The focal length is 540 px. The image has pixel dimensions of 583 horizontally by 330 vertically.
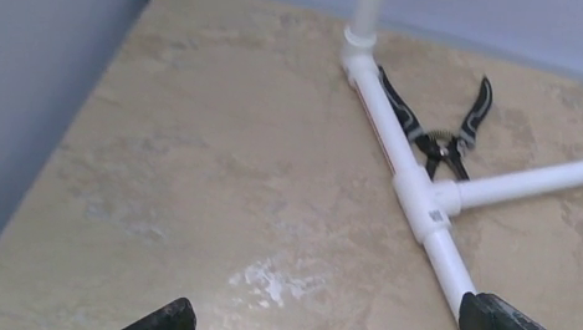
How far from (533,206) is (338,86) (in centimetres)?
23.8

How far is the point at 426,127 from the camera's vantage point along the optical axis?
0.55 metres

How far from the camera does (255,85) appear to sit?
57.5cm

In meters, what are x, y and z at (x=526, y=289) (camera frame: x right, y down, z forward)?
(0.210, 0.110, 0.446)

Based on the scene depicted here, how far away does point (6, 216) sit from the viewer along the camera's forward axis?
0.48m

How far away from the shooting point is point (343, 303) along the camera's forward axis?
434 millimetres

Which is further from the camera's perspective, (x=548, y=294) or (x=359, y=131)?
(x=359, y=131)

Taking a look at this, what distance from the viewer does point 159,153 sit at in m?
0.52

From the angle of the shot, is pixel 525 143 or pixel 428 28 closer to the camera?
pixel 525 143

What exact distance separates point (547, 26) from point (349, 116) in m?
0.28

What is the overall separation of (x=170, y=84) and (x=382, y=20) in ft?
0.86

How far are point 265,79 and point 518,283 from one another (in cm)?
32.8

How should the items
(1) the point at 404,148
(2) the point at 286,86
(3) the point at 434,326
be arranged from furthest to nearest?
(2) the point at 286,86
(1) the point at 404,148
(3) the point at 434,326

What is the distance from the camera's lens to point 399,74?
1.962 ft

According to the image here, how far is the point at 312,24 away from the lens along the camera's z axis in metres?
0.64

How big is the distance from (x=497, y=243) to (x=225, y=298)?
9.84 inches

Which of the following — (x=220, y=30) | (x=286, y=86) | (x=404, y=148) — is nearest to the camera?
(x=404, y=148)

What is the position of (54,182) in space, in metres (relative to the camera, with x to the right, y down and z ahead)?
(-0.203, 0.017, 0.493)

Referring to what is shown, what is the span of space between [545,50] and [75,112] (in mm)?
533

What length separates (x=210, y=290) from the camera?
0.44 metres

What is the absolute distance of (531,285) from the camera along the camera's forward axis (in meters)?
0.45

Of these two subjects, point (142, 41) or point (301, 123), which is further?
point (142, 41)

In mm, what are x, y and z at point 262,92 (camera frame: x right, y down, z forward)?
(-27, -73, 570)
